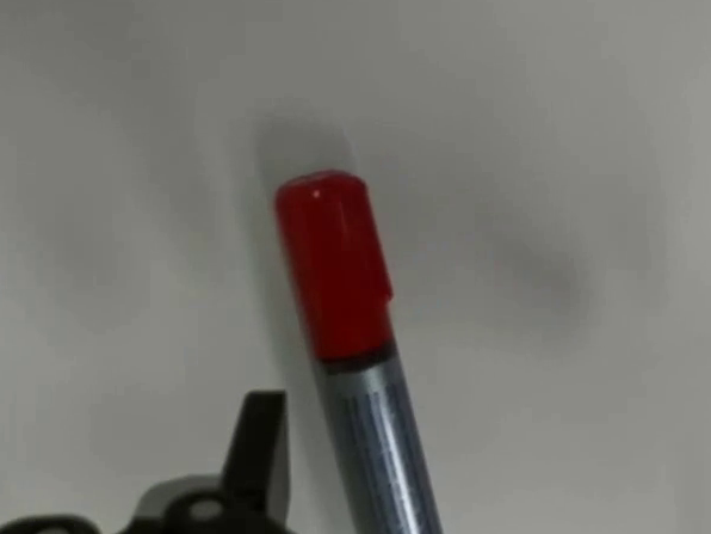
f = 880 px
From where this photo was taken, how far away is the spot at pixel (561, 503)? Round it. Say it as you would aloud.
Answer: Twenty centimetres.
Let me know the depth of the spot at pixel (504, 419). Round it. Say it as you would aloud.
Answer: Twenty centimetres.
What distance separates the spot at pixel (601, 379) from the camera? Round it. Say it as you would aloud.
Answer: Nineteen centimetres.
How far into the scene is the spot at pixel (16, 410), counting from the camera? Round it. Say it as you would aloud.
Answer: Twenty centimetres.
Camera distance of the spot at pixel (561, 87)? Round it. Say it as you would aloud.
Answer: Eighteen centimetres.
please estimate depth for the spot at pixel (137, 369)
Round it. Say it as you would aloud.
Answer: Twenty centimetres.
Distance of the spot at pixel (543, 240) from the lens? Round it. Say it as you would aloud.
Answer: Nineteen centimetres.
